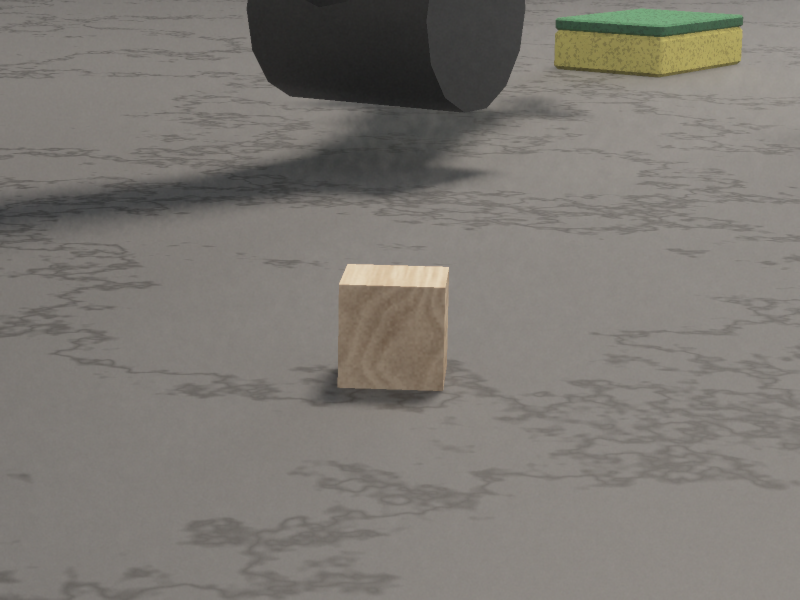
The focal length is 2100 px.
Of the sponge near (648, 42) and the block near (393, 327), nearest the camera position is the block.
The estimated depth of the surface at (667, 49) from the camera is 1040 mm.
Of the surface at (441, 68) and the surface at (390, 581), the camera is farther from the surface at (441, 68).
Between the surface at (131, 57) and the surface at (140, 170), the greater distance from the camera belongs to the surface at (131, 57).
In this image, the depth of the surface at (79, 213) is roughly 628 mm.
